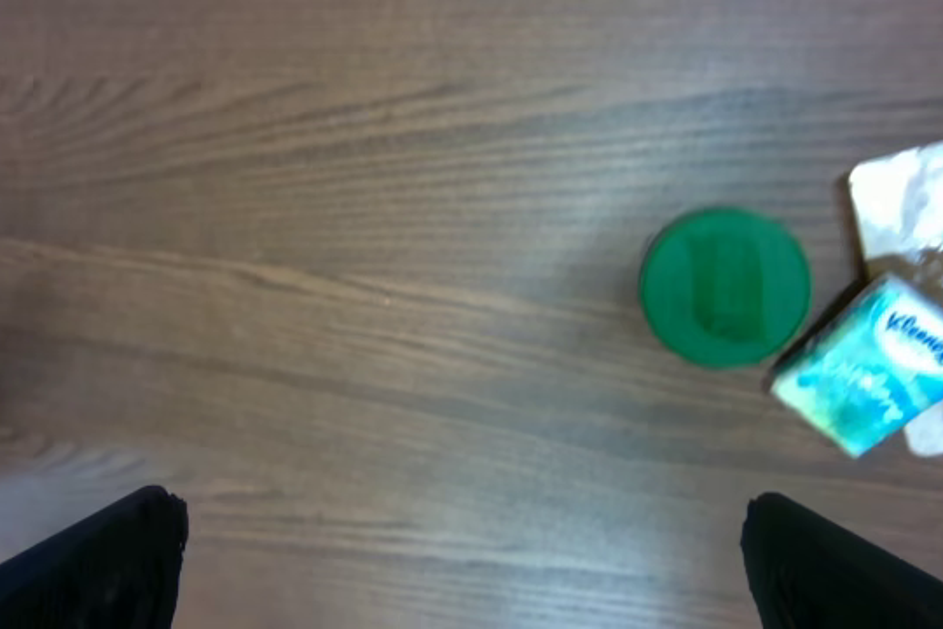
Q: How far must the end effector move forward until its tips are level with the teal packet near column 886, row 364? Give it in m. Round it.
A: 0.15 meters
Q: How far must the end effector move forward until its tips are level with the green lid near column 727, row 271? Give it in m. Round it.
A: 0.14 meters
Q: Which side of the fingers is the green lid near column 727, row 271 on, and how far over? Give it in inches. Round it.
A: right 4 inches
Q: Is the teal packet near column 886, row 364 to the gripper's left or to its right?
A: right
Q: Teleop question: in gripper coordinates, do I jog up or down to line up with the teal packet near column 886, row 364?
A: down
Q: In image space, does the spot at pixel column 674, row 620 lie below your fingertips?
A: yes
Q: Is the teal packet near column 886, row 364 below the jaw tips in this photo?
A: no
